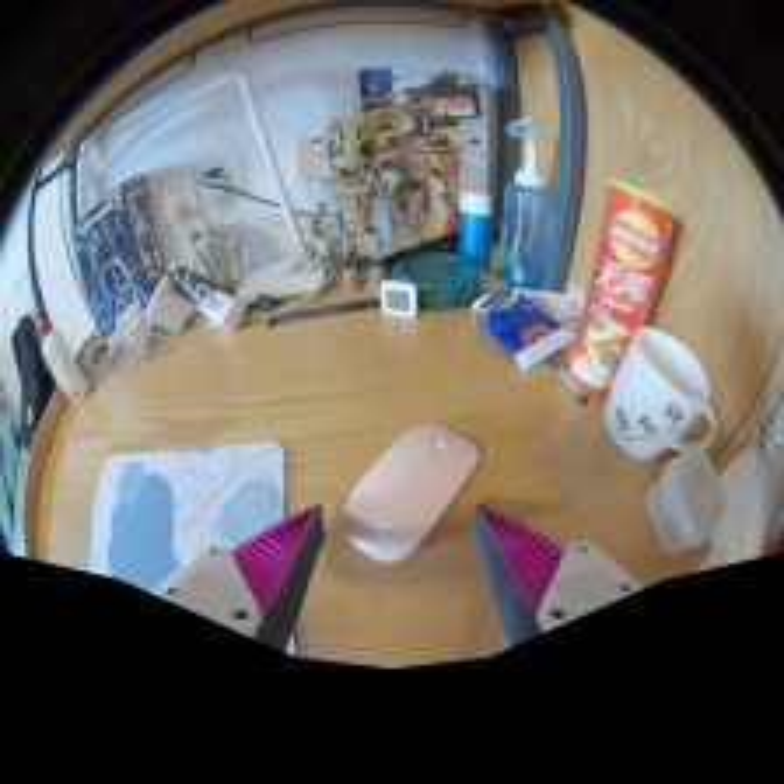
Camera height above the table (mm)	212
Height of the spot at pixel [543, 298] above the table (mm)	21
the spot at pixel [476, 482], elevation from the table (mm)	0
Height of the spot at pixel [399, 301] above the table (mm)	21
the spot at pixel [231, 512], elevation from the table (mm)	0
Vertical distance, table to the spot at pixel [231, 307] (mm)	39
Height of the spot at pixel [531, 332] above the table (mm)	22
